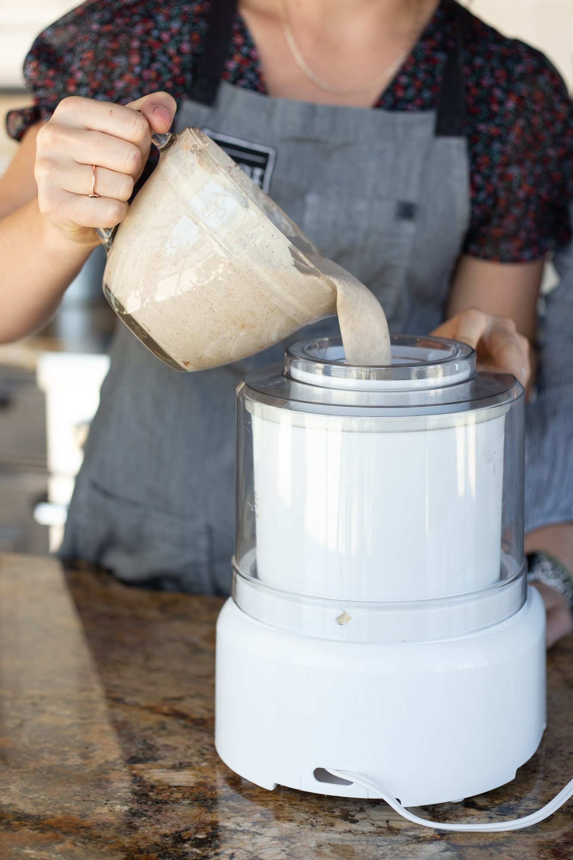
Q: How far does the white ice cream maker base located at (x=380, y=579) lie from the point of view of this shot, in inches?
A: It's about 31.8 in away.
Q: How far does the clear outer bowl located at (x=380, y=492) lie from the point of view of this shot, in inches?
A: It's about 31.4 in away.
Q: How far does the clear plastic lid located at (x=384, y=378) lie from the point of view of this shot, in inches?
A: It's about 32.4 in away.
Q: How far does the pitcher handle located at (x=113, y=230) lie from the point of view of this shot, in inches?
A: It's about 32.9 in away.
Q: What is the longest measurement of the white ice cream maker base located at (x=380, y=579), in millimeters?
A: It comes to about 286 mm.
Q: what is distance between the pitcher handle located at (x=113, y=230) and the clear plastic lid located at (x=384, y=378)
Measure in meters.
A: I get 0.196 m.
